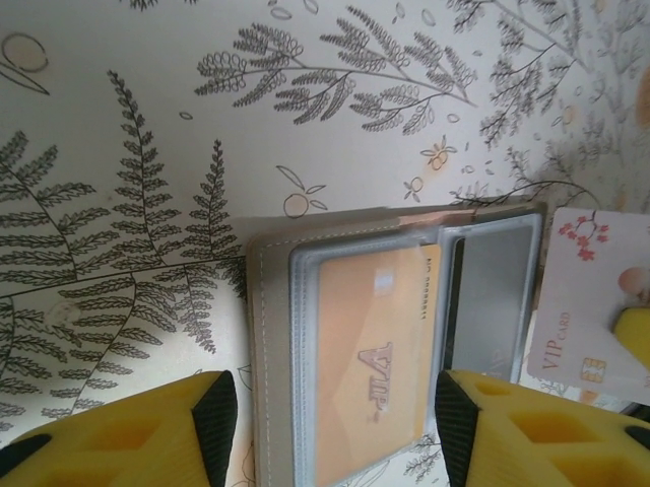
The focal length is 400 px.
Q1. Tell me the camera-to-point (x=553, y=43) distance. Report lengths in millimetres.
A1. 180

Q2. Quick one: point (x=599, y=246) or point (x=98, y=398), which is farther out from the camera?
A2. point (x=599, y=246)

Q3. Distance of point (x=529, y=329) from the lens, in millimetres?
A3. 210

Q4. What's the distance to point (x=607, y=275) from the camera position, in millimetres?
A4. 173

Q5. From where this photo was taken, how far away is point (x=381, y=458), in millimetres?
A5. 158

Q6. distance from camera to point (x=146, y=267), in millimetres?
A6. 103

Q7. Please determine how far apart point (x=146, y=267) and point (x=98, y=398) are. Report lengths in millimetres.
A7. 37

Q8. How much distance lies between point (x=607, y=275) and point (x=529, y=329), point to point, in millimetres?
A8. 51

